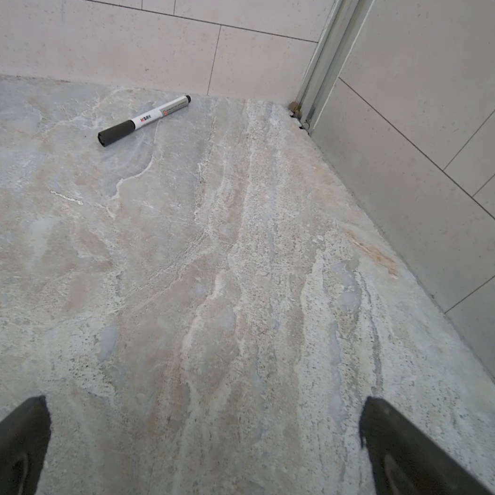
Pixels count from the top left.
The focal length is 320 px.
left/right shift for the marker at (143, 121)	Left 66 millimeters.
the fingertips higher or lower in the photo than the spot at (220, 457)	Higher.
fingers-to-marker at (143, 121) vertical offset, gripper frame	Up 26 millimeters.
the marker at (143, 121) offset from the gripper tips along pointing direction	312 millimeters.
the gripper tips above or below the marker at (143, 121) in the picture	Below.
